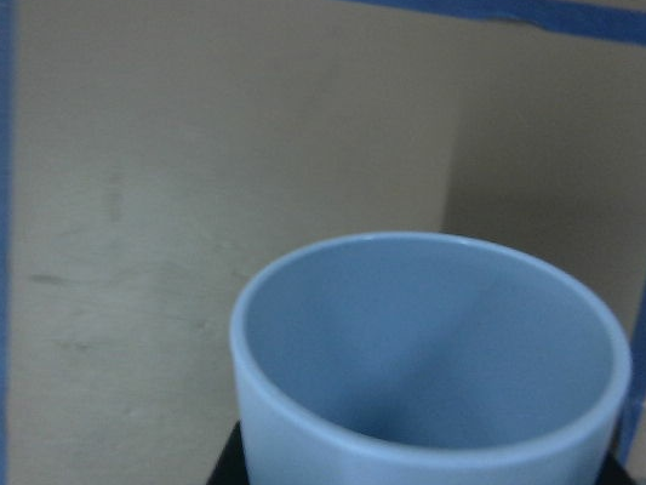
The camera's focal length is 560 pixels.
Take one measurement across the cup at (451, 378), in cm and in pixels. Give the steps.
True size ≈ 8.5 cm
Endpoints: (235, 378), (628, 378)
Size in pixels = 628 - 235 = 393 px
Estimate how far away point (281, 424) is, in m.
0.10
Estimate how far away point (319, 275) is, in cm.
14.5
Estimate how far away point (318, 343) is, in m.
0.14
